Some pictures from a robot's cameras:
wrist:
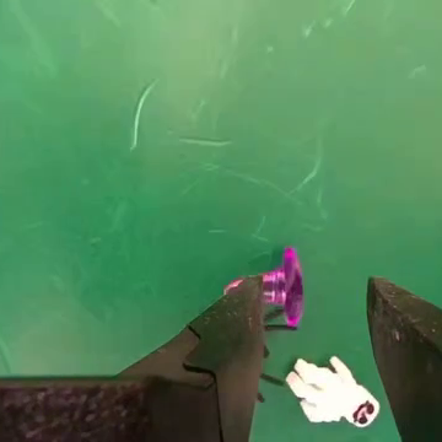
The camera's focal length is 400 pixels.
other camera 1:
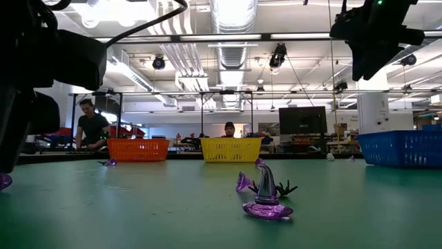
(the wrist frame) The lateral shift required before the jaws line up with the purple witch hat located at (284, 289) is 0.4 in to the left.
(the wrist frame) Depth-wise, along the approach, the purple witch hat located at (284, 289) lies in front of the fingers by 0.3 in.
